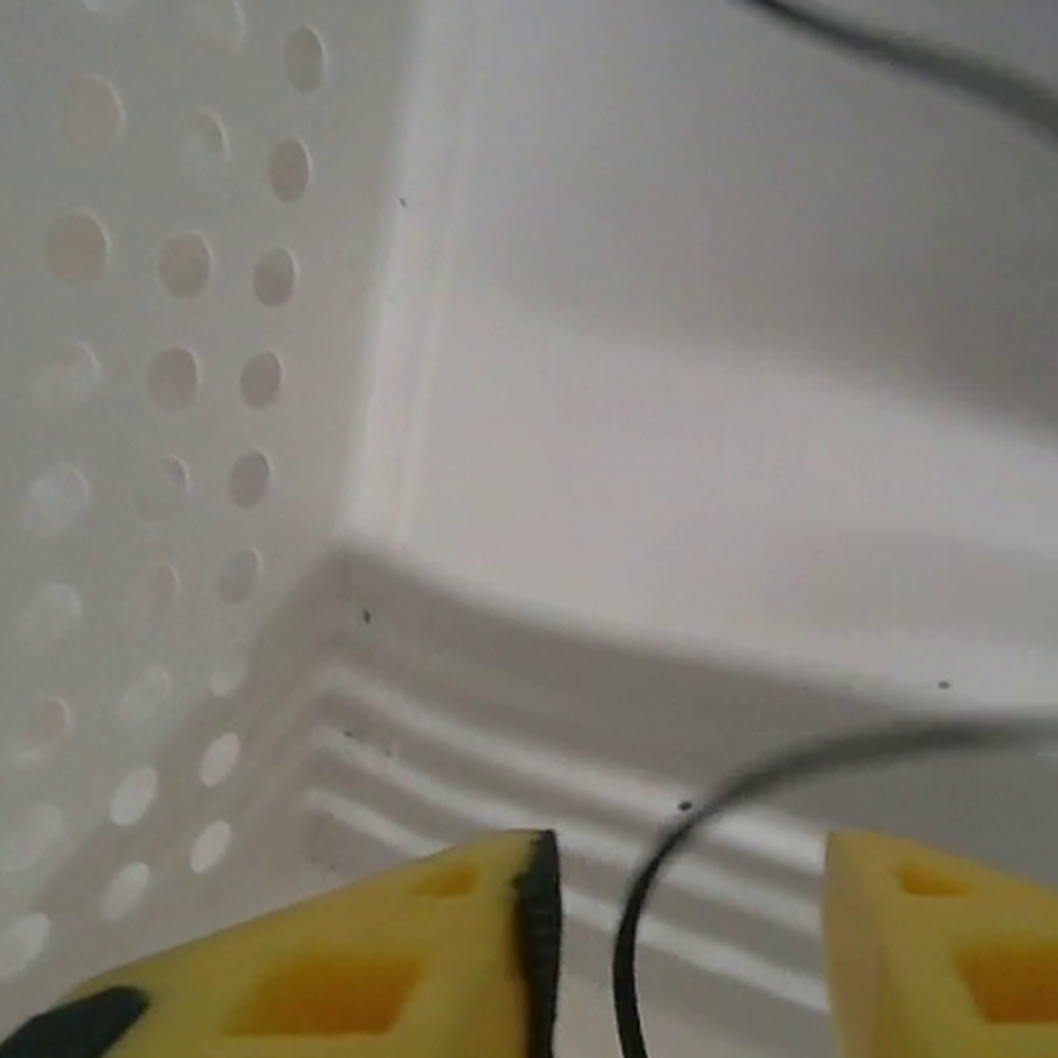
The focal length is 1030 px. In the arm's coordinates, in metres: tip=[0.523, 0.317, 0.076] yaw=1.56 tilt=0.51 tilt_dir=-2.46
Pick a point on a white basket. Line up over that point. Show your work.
White basket: pixel (111, 377)
Spot straight below the gripper: (821, 715)
Offset right in the picture ≈ -0.078 m
Offset up in the picture ≈ 0.047 m
Picture right, in the arm's axes = (cos(yaw), sin(yaw)) = (cos(1.56), sin(1.56)) = (0.011, 1.000)
Picture up, in the arm's axes = (-sin(yaw), cos(yaw)) = (-1.000, 0.011)
Move = offset right * picture right + offset up * picture up = -0.078 * (0.011, 1.000) + 0.047 * (-1.000, 0.011) = (-0.048, -0.077) m
New position = tip + move = (0.523, 0.317) + (-0.048, -0.077) = (0.475, 0.240) m
Distance to move = sqrt((-0.048)^2 + (-0.077)^2) = 0.091 m
Already lined up (within 0.02 m)? 0.091 >= 0.02, so no
